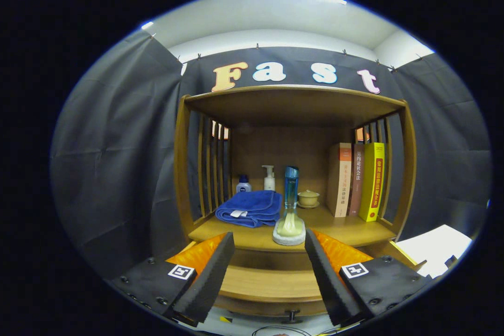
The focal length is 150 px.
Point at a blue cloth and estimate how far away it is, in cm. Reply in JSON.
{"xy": [258, 202], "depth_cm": 48.0}
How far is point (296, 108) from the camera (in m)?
0.431
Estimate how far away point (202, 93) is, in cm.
104.8
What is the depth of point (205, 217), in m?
0.450
